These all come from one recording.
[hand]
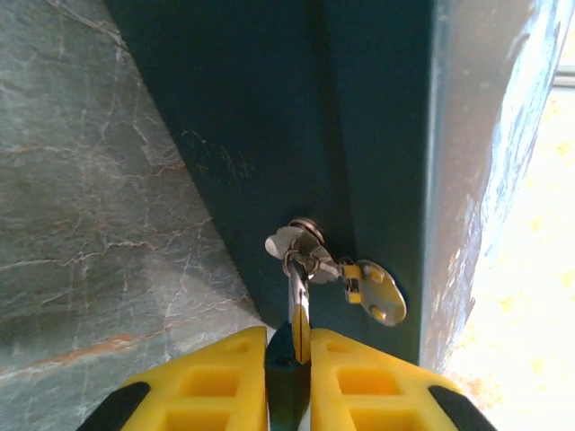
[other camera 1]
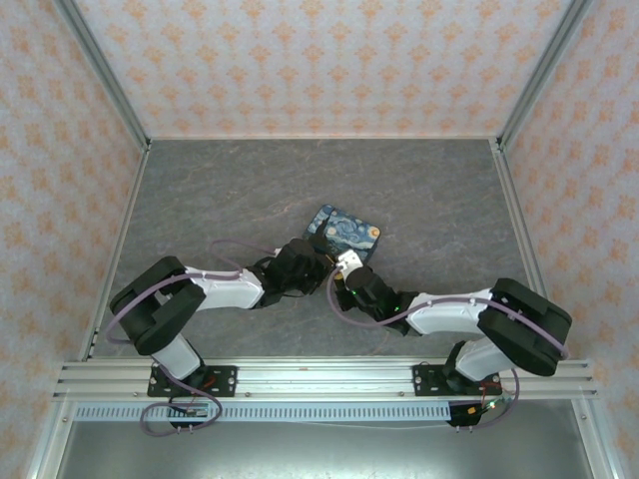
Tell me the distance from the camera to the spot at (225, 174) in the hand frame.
0.096 meters

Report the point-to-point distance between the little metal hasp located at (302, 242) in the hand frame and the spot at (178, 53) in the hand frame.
0.051 meters

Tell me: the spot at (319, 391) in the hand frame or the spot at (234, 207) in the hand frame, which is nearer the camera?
the spot at (319, 391) in the hand frame

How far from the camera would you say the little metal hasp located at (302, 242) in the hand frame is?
0.087 meters

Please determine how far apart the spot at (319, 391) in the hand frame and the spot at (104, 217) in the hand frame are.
0.068 meters

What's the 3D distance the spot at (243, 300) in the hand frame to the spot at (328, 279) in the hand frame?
0.068 meters

